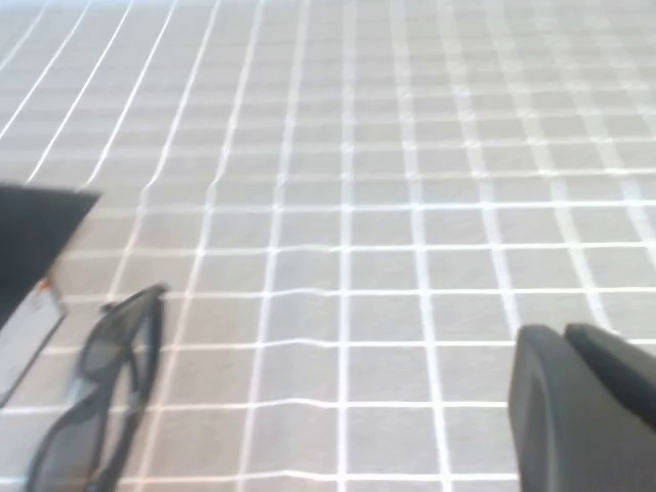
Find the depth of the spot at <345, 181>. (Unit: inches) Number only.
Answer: 18.2
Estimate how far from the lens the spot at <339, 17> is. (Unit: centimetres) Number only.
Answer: 67.9
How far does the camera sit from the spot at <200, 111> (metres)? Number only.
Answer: 0.542
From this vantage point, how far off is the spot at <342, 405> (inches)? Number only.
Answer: 12.6
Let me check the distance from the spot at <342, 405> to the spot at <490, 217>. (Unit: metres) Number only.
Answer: 0.183
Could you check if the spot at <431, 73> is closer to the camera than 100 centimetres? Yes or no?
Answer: yes
